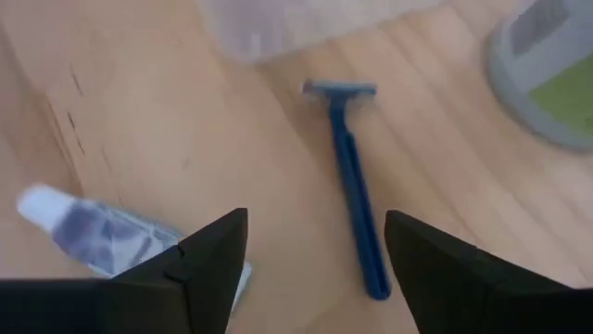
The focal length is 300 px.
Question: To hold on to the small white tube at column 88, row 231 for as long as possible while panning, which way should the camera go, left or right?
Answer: left

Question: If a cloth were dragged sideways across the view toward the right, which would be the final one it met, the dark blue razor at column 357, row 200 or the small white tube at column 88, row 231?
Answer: the dark blue razor

